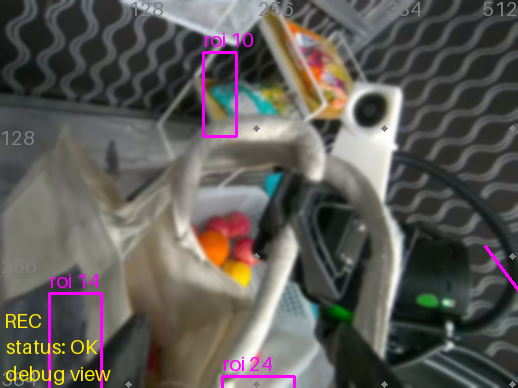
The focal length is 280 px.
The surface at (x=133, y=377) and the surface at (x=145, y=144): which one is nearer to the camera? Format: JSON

{"value": "surface at (x=133, y=377)"}

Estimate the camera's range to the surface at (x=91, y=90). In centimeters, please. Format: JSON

{"value_cm": 54.4}

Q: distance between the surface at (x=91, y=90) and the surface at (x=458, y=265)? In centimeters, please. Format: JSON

{"value_cm": 62.7}

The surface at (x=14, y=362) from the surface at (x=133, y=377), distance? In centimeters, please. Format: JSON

{"value_cm": 39.7}

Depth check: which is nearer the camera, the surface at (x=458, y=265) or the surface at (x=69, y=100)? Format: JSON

{"value": "surface at (x=458, y=265)"}

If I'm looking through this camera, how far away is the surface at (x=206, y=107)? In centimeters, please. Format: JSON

{"value_cm": 54.2}

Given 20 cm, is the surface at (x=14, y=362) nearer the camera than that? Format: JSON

{"value": false}

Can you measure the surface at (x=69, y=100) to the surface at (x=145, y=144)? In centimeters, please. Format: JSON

{"value_cm": 15.4}

